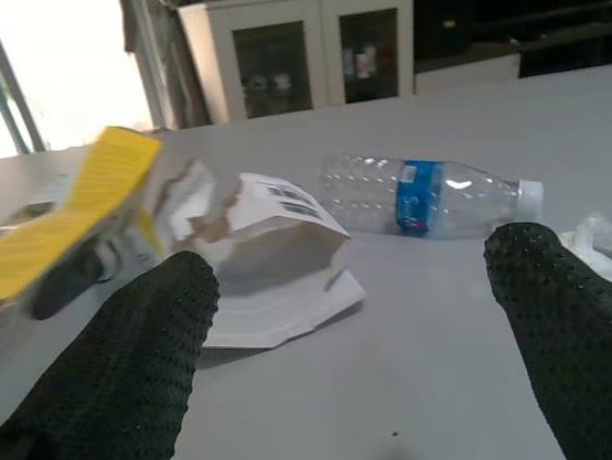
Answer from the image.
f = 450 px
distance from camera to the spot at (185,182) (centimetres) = 25
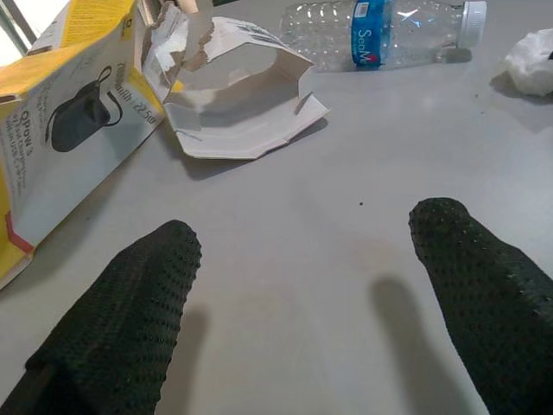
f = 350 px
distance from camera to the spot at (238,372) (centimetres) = 12
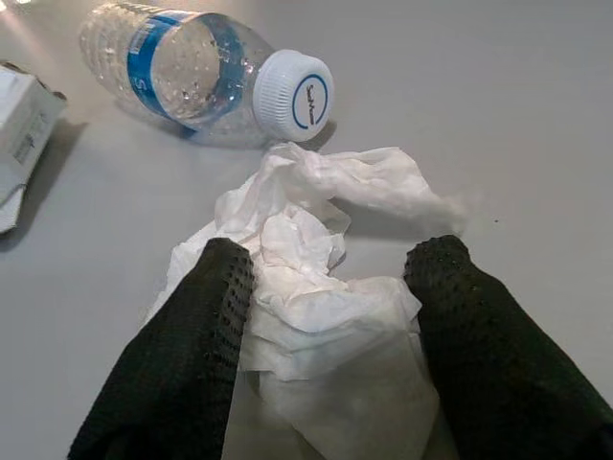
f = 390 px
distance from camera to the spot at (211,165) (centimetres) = 18
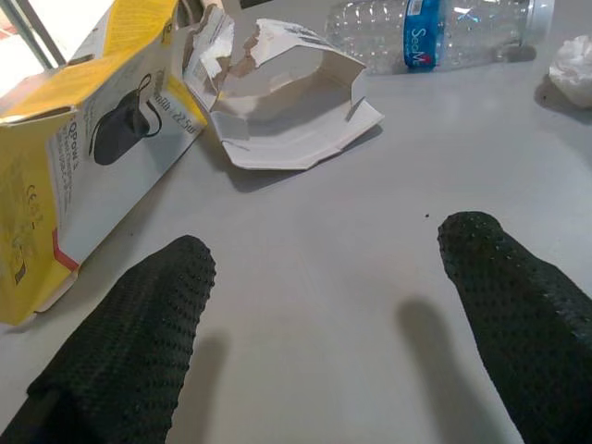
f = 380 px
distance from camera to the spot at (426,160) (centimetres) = 19
